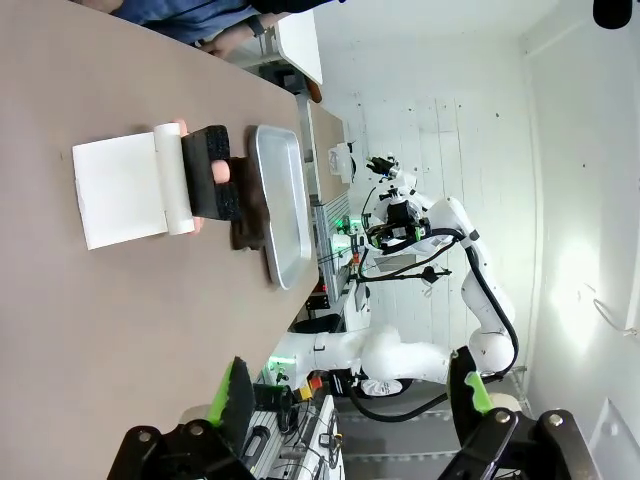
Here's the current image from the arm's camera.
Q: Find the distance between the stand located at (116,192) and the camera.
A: About 30.9 cm.
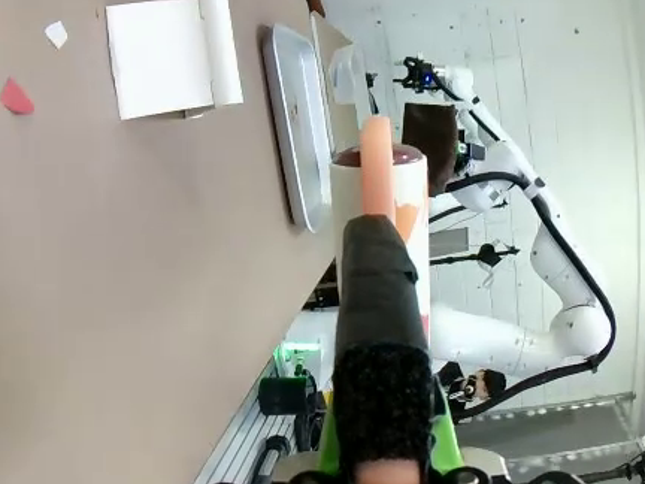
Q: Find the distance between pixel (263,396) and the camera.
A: About 104.9 cm.
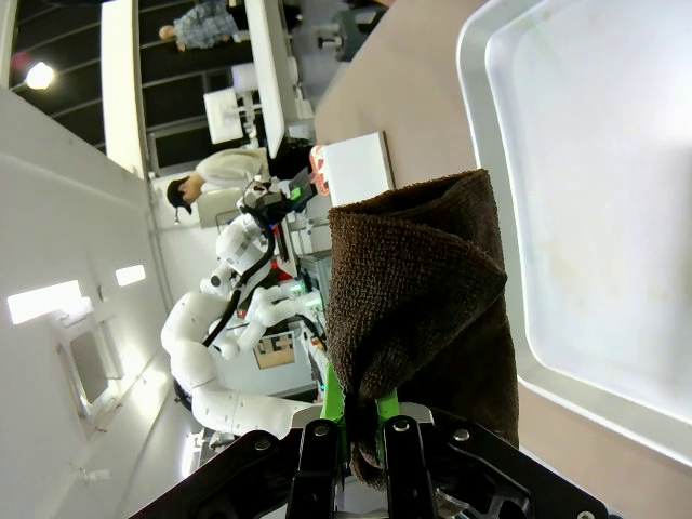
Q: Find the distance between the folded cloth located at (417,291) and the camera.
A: About 12.0 cm.
